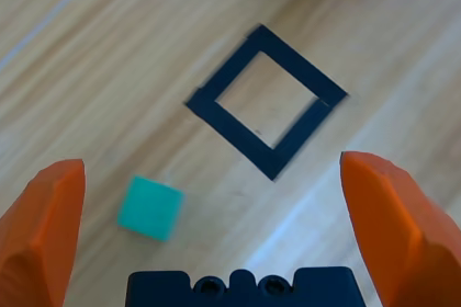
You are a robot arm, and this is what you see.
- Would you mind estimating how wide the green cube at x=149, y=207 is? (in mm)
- 42 mm.
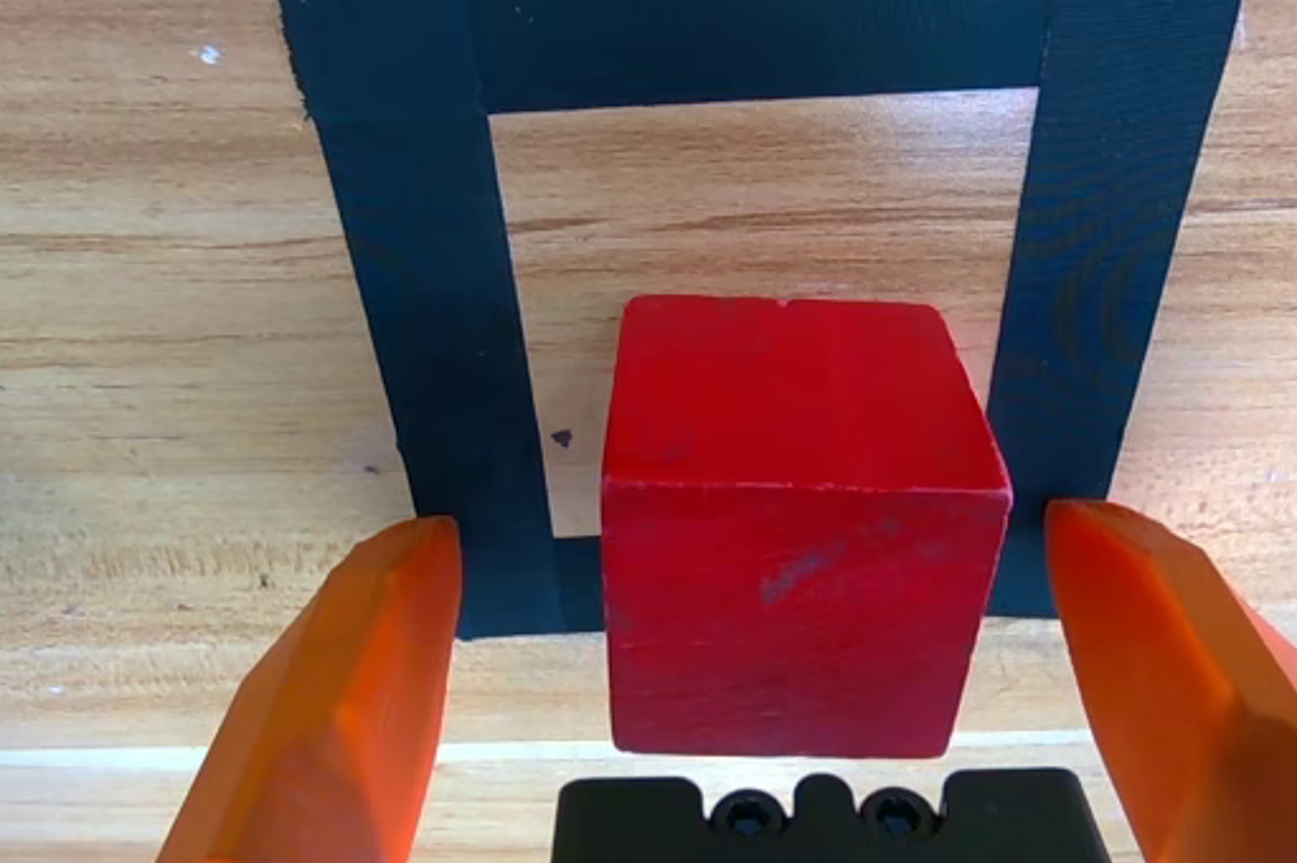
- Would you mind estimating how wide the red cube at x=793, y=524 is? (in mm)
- 38 mm.
